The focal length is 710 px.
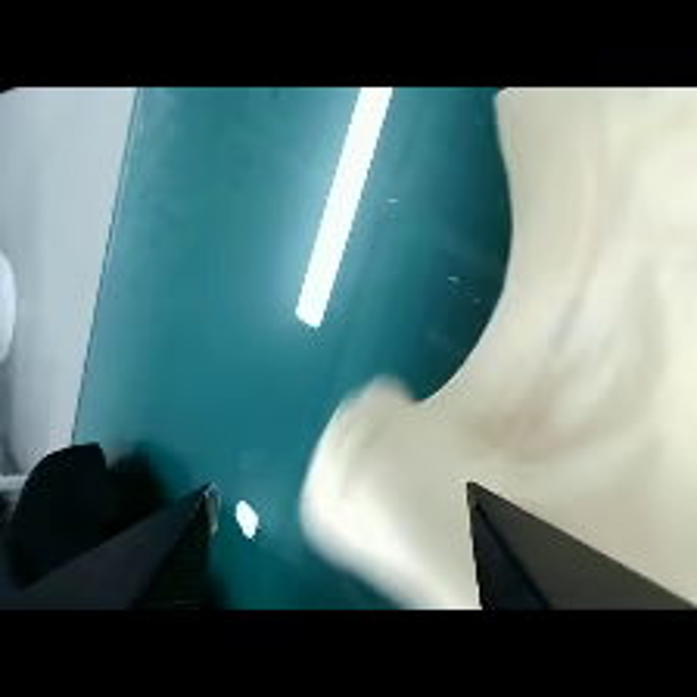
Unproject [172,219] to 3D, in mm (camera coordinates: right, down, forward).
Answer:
(-83, -107, 453)

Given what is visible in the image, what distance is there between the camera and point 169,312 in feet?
1.52

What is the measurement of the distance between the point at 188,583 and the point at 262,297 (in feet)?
0.84

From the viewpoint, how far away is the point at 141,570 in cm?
12.5

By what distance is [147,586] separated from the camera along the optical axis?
0.417 feet

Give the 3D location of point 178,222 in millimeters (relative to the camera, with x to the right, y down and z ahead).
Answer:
(-78, -104, 448)

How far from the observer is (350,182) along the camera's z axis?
1.087 feet

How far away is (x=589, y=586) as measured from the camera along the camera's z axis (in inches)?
4.36

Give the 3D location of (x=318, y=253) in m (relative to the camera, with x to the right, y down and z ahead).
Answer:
(0.008, -0.066, 0.351)

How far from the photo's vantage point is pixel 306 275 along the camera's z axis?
359 millimetres

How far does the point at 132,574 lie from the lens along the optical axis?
123 mm

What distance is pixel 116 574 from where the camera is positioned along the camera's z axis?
0.12 m

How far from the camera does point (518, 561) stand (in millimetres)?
129
